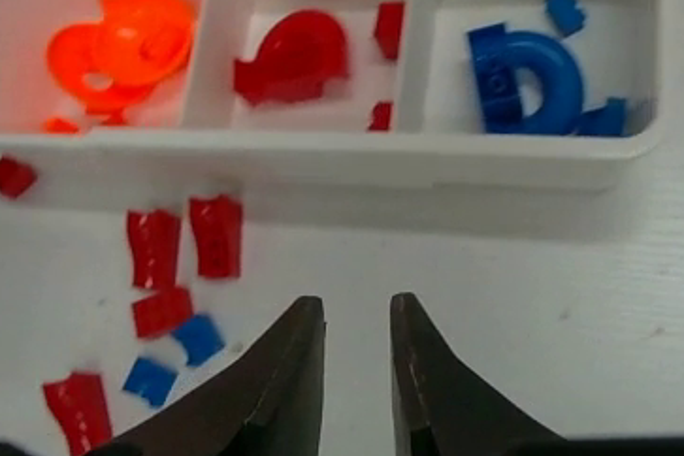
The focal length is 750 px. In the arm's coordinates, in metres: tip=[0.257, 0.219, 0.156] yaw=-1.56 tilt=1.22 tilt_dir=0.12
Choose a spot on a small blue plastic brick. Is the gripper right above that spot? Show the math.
Small blue plastic brick: at (196, 332)
Going straight down, the gripper lands at: (475, 381)
Error right in the picture ≈ -0.110 m
Error up in the picture ≈ 0.022 m
Picture right, in the arm's axes = (cos(yaw), sin(yaw)) = (cos(-1.56), sin(-1.56)) = (0.011, -1.000)
Picture up, in the arm's axes = (-sin(yaw), cos(yaw)) = (1.000, 0.011)
Move = error right · picture right + error up · picture up = -0.110 · (0.011, -1.000) + 0.022 · (1.000, 0.011) = (0.021, 0.110) m
New position = tip + move = (0.257, 0.219) + (0.021, 0.110) = (0.278, 0.329) m
Distance to move = √(0.021² + 0.110²) = 0.112 m
Lined up (within 0.02 m)? 0.112 ≥ 0.02, so no
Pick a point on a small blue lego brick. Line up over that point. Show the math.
Small blue lego brick: at (564, 12)
Going straight down, the gripper lands at: (475, 381)
Error right in the picture ≈ 0.045 m
Error up in the picture ≈ 0.137 m
Picture right, in the arm's axes = (cos(yaw), sin(yaw)) = (cos(-1.56), sin(-1.56)) = (0.011, -1.000)
Picture up, in the arm's axes = (-sin(yaw), cos(yaw)) = (1.000, 0.011)
Move = error right · picture right + error up · picture up = 0.045 · (0.011, -1.000) + 0.137 · (1.000, 0.011) = (0.137, -0.043) m
New position = tip + move = (0.257, 0.219) + (0.137, -0.043) = (0.394, 0.176) m
Distance to move = √(0.137² + (-0.043)²) = 0.144 m
Lined up before the move (within 0.02 m)? 0.144 ≥ 0.02, so no
